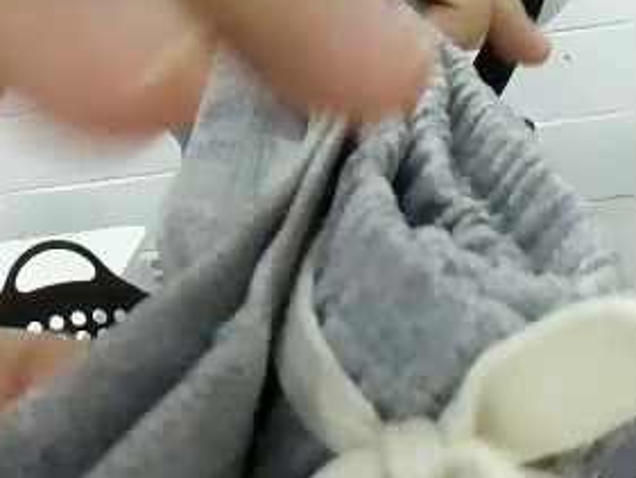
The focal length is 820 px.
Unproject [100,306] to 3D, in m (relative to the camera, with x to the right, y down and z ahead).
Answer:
(-0.203, 0.065, 0.749)

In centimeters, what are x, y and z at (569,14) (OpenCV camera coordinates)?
(54.7, -46.2, 164.9)

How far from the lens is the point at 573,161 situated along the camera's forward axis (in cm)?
179.2

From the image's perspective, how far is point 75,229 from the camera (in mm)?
1937

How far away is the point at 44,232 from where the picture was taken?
1.949 m

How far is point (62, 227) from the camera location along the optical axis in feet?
6.355

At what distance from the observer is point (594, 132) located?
1.756m

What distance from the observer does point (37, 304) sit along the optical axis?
0.746 metres

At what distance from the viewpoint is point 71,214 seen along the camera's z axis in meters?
1.920

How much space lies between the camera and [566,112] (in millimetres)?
1747

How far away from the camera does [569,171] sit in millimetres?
1802

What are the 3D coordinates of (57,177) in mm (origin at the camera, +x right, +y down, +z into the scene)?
(-620, -146, 1887)
